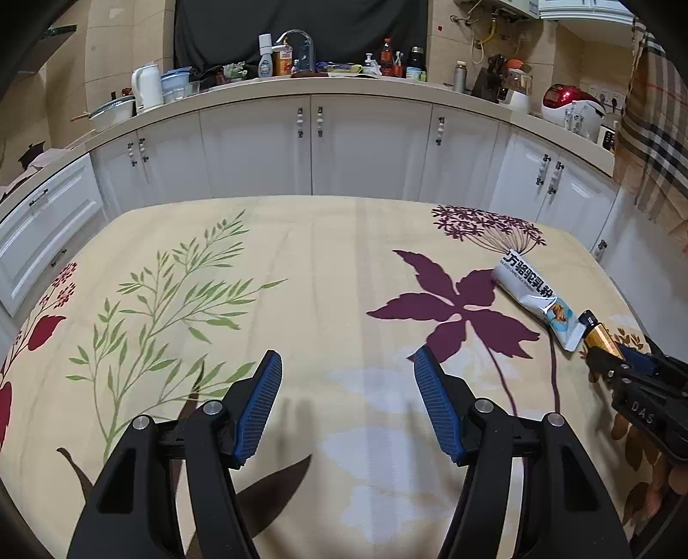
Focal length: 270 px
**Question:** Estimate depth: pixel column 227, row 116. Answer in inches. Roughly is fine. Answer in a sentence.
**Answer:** The distance between the lens and pixel column 227, row 116 is 31in.

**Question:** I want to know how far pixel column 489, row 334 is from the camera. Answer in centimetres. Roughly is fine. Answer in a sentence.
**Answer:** Pixel column 489, row 334 has a depth from the camera of 17cm.

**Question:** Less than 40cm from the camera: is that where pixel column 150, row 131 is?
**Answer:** No

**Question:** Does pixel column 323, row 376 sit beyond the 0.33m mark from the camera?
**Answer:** No

